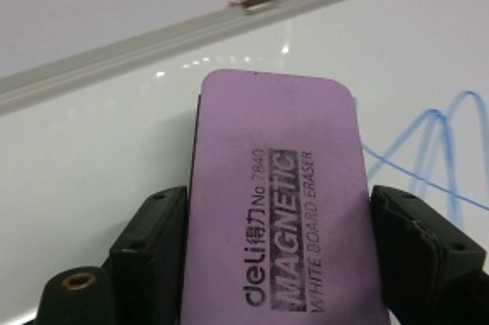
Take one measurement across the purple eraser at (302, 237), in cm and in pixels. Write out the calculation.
True size ≈ 4.4 cm
Opposite edges: (189, 237), (371, 237)
Size in pixels = 371 - 189 = 182 px
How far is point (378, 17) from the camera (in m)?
0.190
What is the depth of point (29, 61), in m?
0.163
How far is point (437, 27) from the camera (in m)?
0.191
